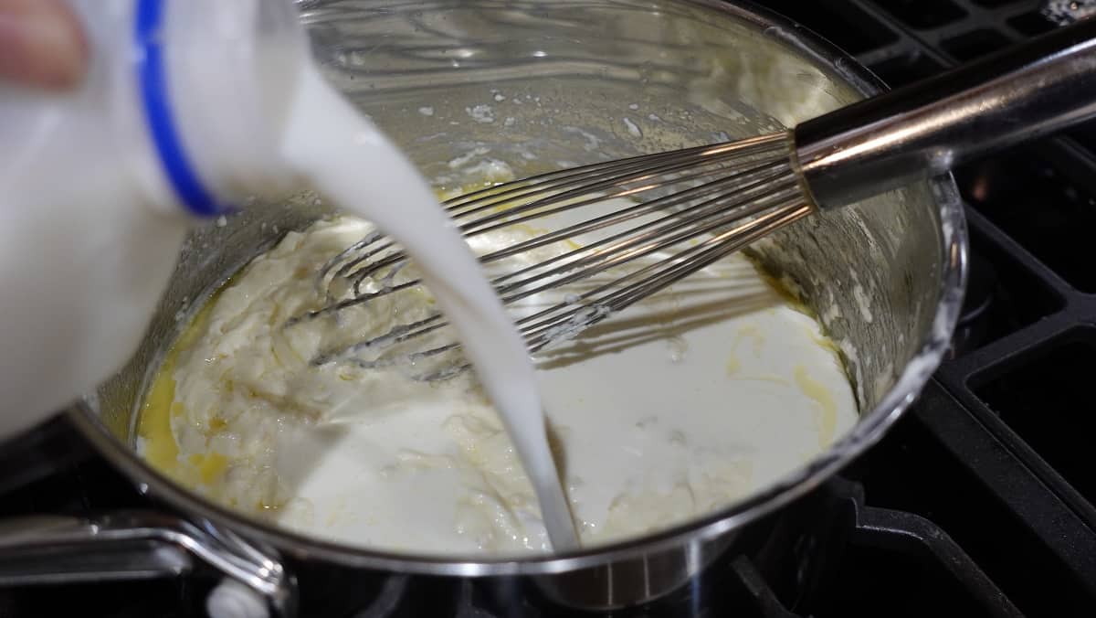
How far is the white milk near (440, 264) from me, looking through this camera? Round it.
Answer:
0.30 m.
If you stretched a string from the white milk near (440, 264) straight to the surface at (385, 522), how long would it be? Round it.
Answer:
0.09 m.
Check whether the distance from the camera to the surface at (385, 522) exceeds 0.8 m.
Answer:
No.
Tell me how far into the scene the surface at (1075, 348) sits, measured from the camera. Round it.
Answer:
0.37 m.
